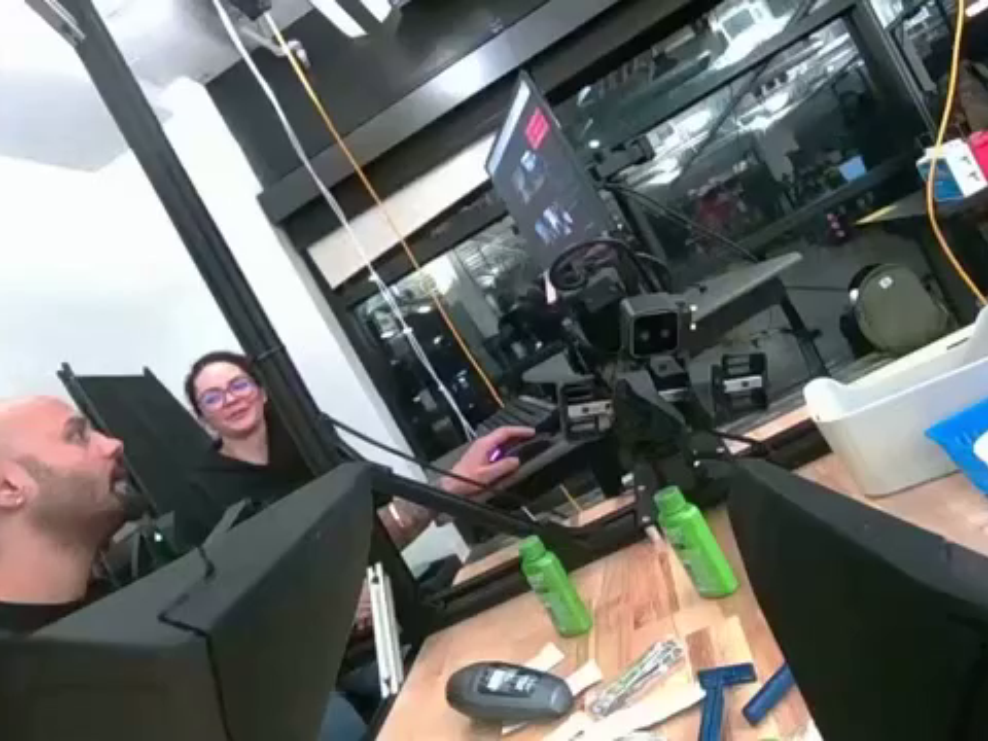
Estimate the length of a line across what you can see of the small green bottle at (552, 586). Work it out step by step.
Real size ≈ 10.0 cm
Endpoints: (524, 539), (581, 633)
Apparent size = √((581 - 524)² + (633 - 539)²) = 110 px
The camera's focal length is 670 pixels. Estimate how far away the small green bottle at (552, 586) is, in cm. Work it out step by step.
Distance from the camera = focal length · real size / apparent size = 670 · 10.0 / 110 = 60.9 cm
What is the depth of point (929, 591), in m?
0.065
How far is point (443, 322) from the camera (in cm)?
366.2
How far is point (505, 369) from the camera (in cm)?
365.8
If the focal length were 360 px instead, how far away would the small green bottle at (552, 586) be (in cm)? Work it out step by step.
Distance from the camera = focal length · real size / apparent size = 360 · 10.0 / 110 = 32.7 cm
